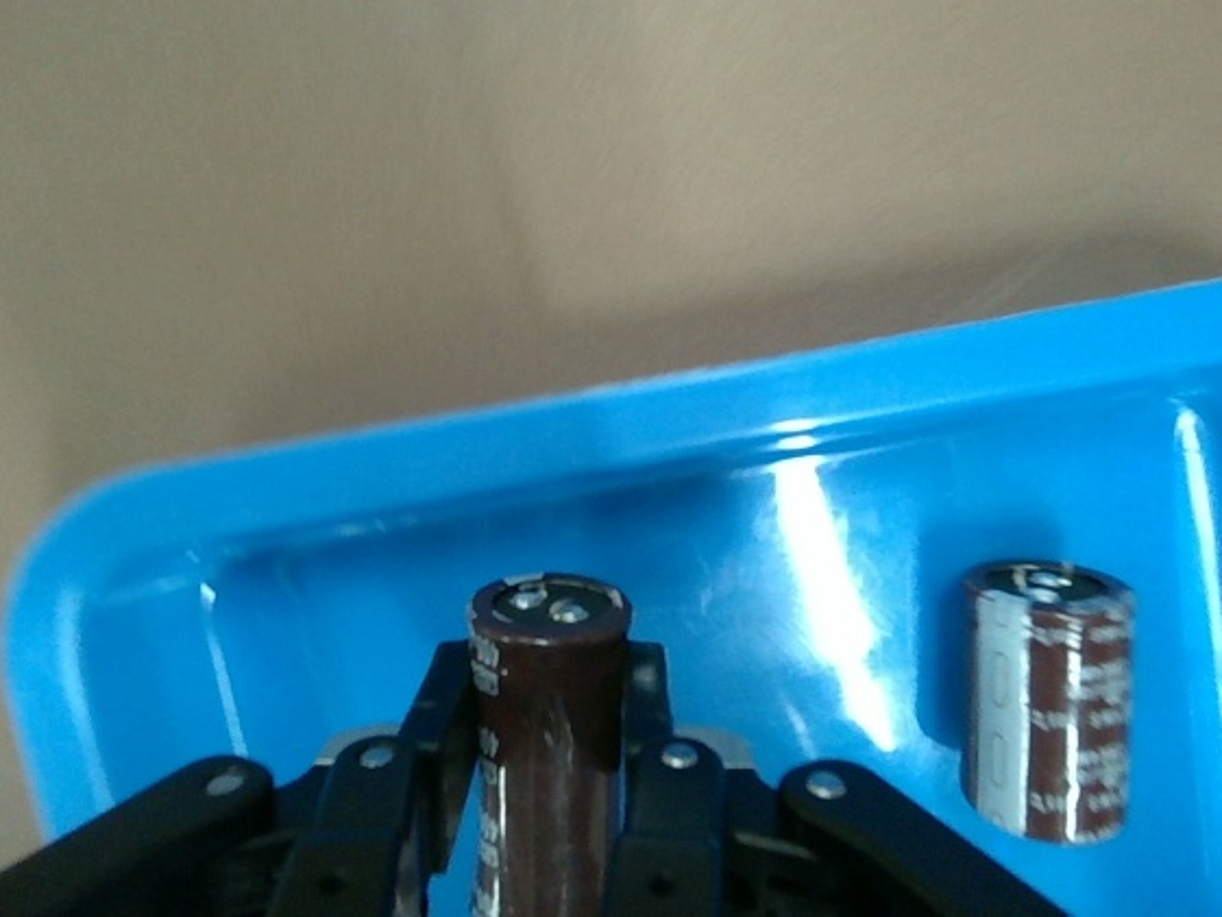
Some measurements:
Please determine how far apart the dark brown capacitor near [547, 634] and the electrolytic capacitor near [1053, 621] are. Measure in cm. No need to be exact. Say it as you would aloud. Nine centimetres.
